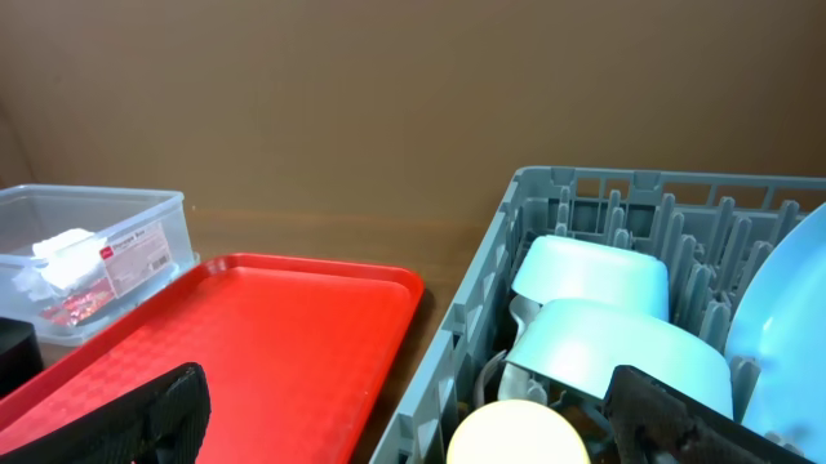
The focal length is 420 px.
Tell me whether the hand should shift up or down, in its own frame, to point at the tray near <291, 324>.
down
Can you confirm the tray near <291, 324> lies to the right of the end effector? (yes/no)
no
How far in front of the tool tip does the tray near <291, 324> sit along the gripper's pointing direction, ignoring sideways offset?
280mm
